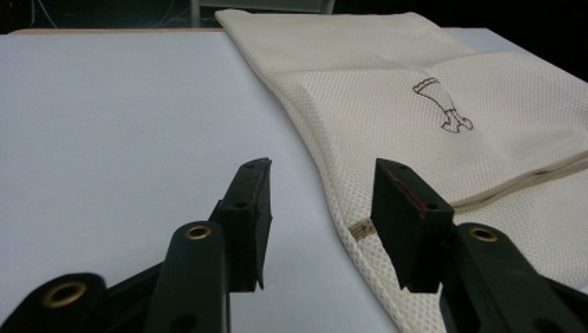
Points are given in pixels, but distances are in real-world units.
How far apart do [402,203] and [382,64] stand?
34.9cm

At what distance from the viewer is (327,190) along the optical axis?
22.5 centimetres

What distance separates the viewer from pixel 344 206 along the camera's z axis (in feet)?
0.69

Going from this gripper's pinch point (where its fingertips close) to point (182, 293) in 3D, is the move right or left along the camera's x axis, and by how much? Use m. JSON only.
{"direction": "left", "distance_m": 0.030}

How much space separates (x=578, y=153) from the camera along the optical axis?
1.045 feet

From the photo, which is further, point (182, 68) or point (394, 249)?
point (182, 68)

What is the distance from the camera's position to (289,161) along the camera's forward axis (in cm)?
24.7

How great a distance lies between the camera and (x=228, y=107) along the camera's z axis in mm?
280

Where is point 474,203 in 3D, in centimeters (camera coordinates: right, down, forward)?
(14.7, 3.0, 24.4)

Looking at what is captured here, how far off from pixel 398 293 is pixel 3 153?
276 mm

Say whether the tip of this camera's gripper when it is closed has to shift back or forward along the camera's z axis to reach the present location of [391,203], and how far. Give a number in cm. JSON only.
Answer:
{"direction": "back", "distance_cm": 2.4}

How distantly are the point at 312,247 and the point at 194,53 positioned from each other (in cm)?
25.4

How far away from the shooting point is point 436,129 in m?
0.31

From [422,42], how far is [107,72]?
0.43m

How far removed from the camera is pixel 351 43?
16.33 inches

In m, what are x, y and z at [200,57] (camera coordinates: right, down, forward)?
(-0.102, -0.119, 0.328)

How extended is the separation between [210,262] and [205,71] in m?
0.29

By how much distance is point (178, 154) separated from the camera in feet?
0.76

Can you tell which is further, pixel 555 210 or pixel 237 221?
pixel 555 210

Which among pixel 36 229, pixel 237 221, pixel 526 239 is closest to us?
pixel 237 221

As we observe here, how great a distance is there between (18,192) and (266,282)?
167 mm

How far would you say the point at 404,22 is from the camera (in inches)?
20.14

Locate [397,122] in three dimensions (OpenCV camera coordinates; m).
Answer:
(0.103, -0.044, 0.302)

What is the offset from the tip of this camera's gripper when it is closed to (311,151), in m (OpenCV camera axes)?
(0.005, -0.020, 0.134)

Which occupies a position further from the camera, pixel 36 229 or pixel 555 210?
pixel 555 210

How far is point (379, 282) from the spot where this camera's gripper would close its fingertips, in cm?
10.0

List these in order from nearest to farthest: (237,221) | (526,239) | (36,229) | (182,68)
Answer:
(237,221)
(36,229)
(526,239)
(182,68)
